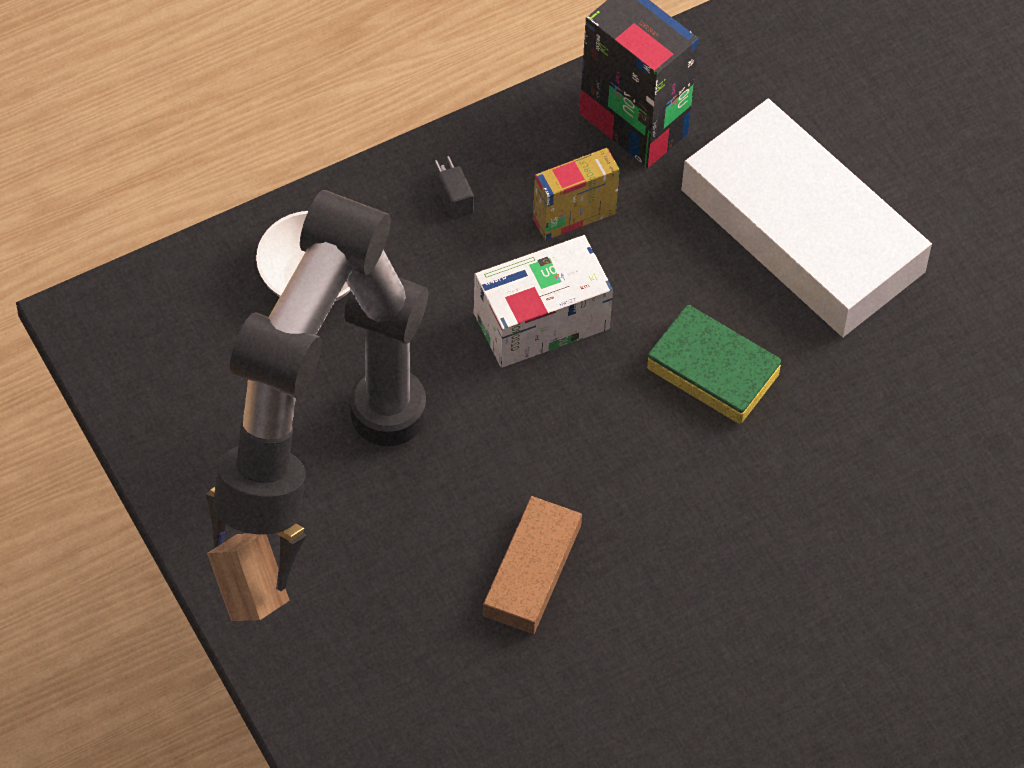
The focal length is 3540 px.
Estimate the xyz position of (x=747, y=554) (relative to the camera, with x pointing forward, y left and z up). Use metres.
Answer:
(3.236, -0.215, -0.156)

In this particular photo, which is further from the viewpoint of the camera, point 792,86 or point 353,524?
point 792,86

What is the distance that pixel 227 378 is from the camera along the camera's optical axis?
3319mm

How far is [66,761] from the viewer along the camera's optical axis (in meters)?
4.11

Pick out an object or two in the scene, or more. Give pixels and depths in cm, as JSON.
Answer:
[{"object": "box", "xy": [532, 565], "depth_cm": 319.8}]

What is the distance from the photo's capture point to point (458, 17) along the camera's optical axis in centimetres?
466.6

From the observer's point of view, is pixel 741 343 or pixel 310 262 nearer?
pixel 310 262

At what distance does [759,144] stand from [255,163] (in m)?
1.27

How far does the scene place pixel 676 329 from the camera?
332.6cm

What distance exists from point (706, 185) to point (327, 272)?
0.62 meters

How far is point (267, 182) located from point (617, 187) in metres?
1.22

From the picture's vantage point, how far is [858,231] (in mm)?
3357

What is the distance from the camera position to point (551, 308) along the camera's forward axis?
10.768 feet

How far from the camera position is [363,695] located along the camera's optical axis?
3155mm

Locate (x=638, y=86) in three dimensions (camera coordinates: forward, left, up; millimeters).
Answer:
(3356, -120, 282)

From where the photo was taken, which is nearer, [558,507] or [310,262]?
[310,262]

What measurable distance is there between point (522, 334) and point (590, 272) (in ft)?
0.28

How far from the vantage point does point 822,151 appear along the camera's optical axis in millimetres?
3403
